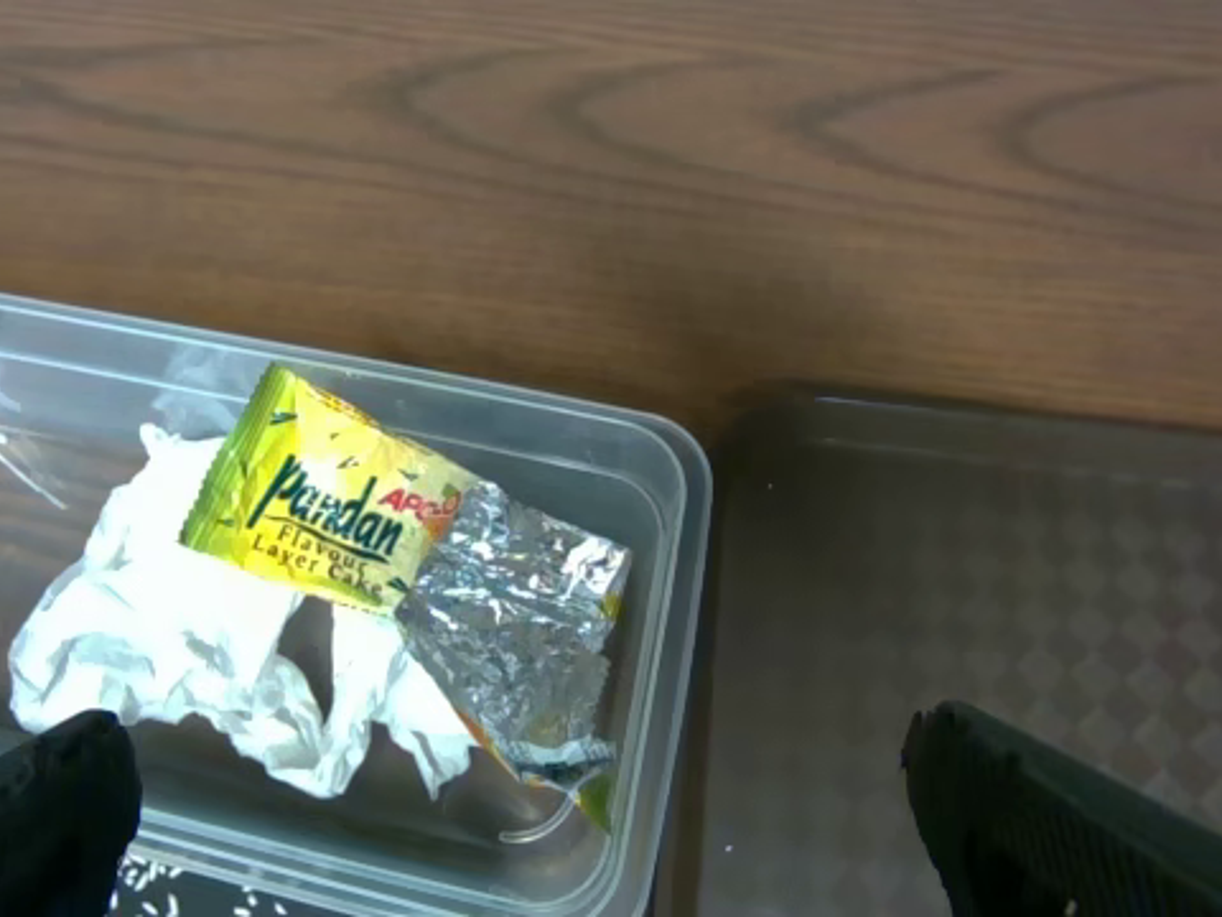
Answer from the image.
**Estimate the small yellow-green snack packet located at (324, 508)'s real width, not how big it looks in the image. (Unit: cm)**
Best guess: 6.4 centimetres.

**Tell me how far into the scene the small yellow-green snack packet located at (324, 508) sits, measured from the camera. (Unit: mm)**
I'd estimate 241 millimetres.

